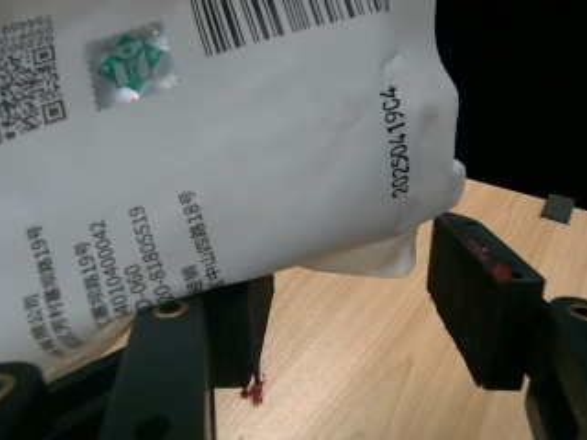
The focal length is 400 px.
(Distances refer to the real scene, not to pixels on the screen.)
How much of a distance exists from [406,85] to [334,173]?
0.058 ft

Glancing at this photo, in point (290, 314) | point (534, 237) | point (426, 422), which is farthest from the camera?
point (534, 237)

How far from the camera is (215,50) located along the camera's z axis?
2.37 inches

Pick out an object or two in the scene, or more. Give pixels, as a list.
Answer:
- barcode [287, 17]

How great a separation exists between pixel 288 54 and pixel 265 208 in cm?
2.3

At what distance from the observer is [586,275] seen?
0.847 ft

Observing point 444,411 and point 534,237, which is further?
point 534,237

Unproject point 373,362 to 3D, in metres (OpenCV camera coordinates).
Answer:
(0.042, 0.075, 0.207)

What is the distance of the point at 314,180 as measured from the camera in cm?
6.0

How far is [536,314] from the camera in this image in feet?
0.222

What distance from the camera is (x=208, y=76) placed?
60mm

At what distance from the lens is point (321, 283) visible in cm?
26.0

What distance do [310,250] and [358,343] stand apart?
169 mm

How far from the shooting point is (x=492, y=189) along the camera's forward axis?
357 mm

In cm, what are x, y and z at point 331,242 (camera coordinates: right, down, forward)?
(0.6, 0.4, 6.4)

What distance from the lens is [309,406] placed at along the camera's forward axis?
0.188 metres

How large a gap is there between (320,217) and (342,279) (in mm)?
206

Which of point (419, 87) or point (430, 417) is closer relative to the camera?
point (419, 87)
